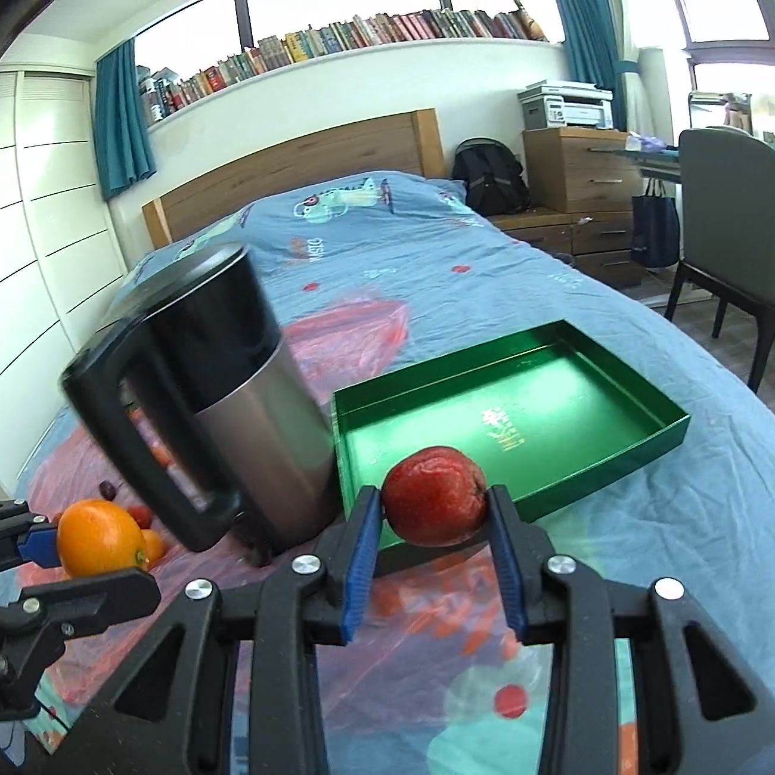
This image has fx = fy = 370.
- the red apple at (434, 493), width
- 0.032 m
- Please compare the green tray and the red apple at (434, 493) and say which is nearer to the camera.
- the red apple
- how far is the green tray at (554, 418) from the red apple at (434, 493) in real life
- 0.268 m
